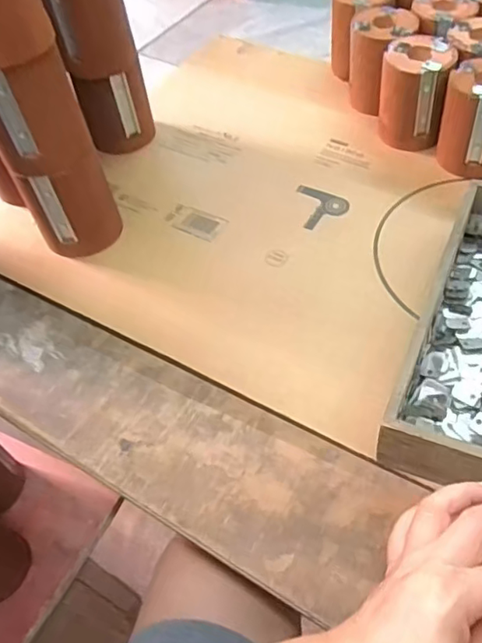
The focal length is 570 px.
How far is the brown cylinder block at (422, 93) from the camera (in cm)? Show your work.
Edge pixels: (428, 35), (397, 149)
True size ≈ 13.7 cm
Size in the image = √((428 - 397)² + (149 - 35)²) = 118 px
Distance from the camera = focal length × true size / size in the image = 570 × 13.7 / 118 = 66.2 cm
